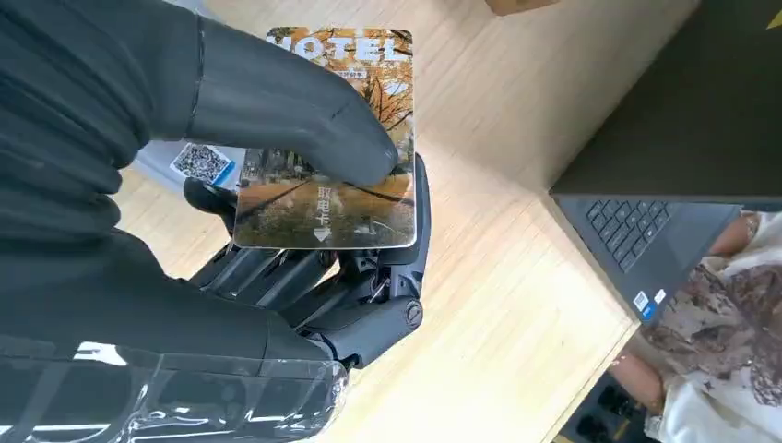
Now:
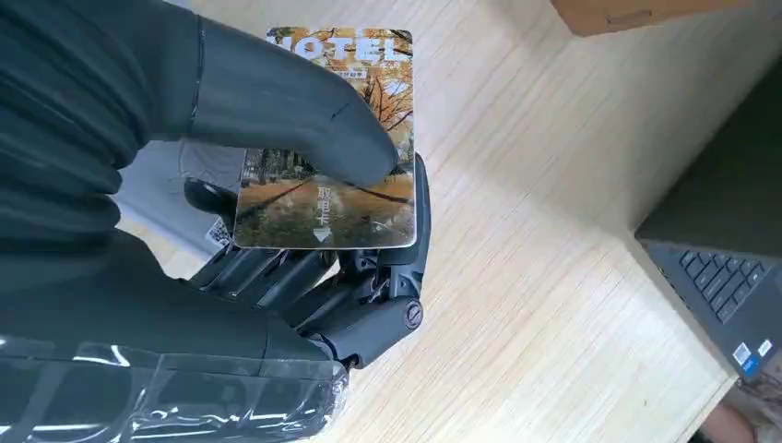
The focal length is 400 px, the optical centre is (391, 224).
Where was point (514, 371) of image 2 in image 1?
[446, 310]
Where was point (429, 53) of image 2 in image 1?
[368, 20]
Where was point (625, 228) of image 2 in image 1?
[541, 187]
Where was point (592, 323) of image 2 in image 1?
[514, 269]
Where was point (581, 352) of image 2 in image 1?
[505, 295]
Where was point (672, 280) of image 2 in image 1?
[581, 232]
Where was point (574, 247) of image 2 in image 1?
[498, 200]
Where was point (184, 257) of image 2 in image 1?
[148, 189]
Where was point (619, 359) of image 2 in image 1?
[538, 303]
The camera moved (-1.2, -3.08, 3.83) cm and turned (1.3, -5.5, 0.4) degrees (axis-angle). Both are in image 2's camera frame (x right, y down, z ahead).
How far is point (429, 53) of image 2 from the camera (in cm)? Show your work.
Same point in image 1: (368, 20)
Lens distortion: small
Corrected for the turn = (368, 20) rotated by (-1.3, 5.5, -0.4) degrees = (405, 32)
Disparity in x = 405 − 429 = -24 px
Pixels from centre = 405 − 391 = 14 px
Depth = (focal length × move right − pixels from centre × move ahead) / disparity = (400 × (-1.2) − 14 × 3.83) / (-24) = (-480 − 53.62) / (-24) = -533.62 / (-24) = 22.2 cm
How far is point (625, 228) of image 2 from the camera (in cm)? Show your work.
Same point in image 1: (541, 187)
Lens distortion: small
Corrected for the turn = (541, 187) rotated by (-1.3, 5.5, -0.4) degrees = (586, 194)
Disparity in x = 586 − 625 = -39 px
Pixels from centre = 586 − 391 = 195 px
Depth = (focal length × move right − pixels from centre × move ahead) / disparity = (400 × (-1.2) − 195 × 3.83) / (-39) = (-480 − 746.85) / (-39) = -1226.85 / (-39) = 31.5 cm
